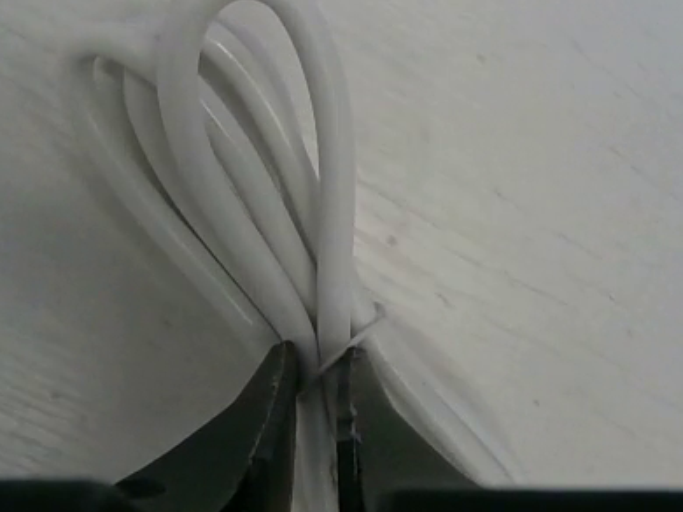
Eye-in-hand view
distance from camera to the spot at pixel (107,88) (mm)	159
the spot at pixel (13,433) depth (mm)	161
sensor-to-spot at pixel (529,430) distance (mm)	203
